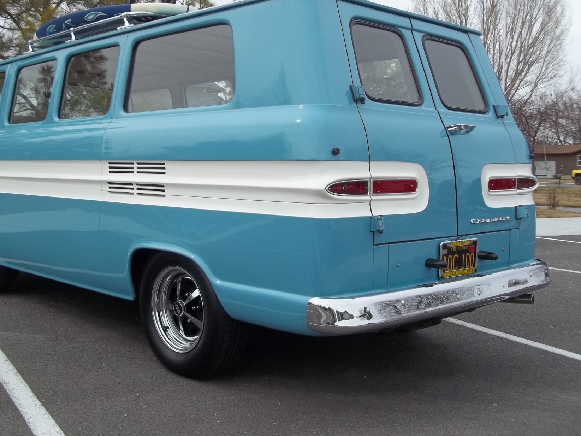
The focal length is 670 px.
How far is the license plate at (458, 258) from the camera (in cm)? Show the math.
Edge pixels: (458, 240), (458, 276)
Real size ≈ 15.7 cm
Apparent size = 276 − 240 = 36 px
Distance from the camera = focal length × real size ÷ apparent size = 670 × 15.7 ÷ 36 = 292.2 cm
